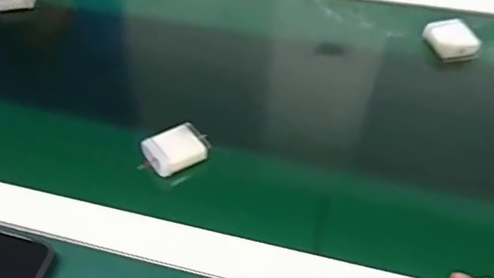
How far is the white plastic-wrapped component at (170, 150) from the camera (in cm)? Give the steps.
Endpoints: (147, 164), (205, 138)
Real size ≈ 6.1 cm
Apparent size = sqrt((205 - 147)^2 + (164 - 138)^2) = 64 px
Focal length ≈ 550 px
Depth = focal length * real size / apparent size = 550 * 6.1 / 64 = 52.4 cm
